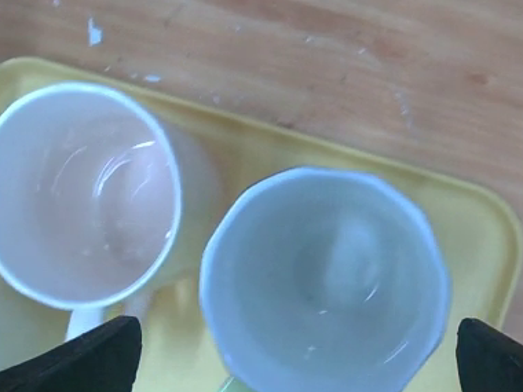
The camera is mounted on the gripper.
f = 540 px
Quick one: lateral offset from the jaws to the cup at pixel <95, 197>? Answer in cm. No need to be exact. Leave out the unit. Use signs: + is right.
-11
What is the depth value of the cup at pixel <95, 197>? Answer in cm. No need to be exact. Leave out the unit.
29
